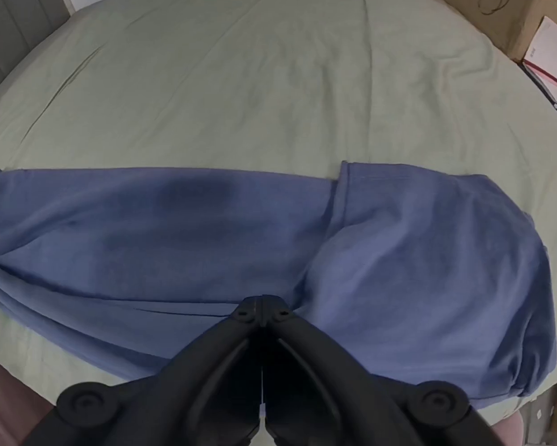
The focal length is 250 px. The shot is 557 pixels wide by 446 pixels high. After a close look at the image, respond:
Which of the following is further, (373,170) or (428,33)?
(428,33)

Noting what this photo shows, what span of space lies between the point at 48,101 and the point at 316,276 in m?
0.481

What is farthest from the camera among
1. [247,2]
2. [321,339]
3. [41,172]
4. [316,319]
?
[247,2]

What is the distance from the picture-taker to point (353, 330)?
0.148 m

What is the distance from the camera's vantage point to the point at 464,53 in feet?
1.019

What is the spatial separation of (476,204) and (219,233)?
0.219 metres

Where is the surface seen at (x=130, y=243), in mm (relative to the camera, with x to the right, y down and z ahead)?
(-117, 19, 180)

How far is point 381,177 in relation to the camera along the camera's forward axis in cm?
19.5

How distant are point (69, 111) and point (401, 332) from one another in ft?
1.479

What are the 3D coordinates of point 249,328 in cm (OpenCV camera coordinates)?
(-1.0, 3.7, 8.3)

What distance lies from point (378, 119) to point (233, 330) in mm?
234

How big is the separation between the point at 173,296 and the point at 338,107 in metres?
0.228

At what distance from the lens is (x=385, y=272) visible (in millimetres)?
164

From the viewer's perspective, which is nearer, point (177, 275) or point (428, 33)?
point (177, 275)

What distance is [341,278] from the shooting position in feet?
0.514

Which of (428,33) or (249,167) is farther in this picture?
(428,33)

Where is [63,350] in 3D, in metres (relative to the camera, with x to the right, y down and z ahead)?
(-0.180, 0.118, 0.149)

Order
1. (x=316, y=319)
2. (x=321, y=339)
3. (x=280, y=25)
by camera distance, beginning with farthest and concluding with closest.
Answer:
(x=280, y=25) > (x=316, y=319) > (x=321, y=339)

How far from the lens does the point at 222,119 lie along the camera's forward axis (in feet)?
0.755

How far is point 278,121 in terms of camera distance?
227mm

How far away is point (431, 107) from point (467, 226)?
0.496 feet

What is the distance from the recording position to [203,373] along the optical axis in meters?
0.060

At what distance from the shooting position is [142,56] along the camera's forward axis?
29.7 cm
